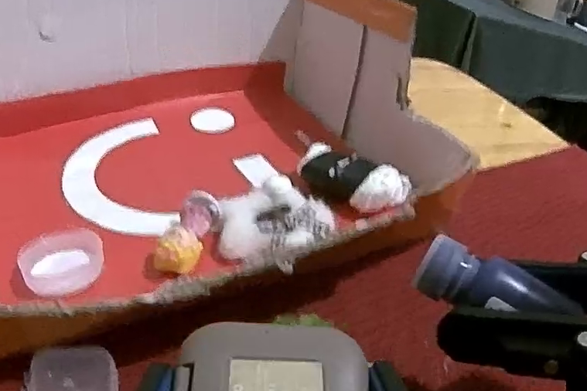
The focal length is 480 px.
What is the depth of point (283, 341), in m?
0.116
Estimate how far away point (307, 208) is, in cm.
24.1
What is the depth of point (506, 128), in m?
0.446
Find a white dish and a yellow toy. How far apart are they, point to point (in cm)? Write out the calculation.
White dish: at (60, 259), depth ~ 21.4 cm
Yellow toy: at (179, 251), depth ~ 20.9 cm
Gap in the image plane ~ 6.1 cm
Depth gap = 21.4 - 20.9 = 0.5 cm
Total distance = sqrt(gap in the image plane**2 + depth gap**2) = sqrt(6.1**2 + 0.5**2) = 6.1 cm
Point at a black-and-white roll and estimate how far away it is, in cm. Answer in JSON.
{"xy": [350, 176], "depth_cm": 26.2}
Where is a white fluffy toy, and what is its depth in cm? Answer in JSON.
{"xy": [273, 223], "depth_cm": 23.3}
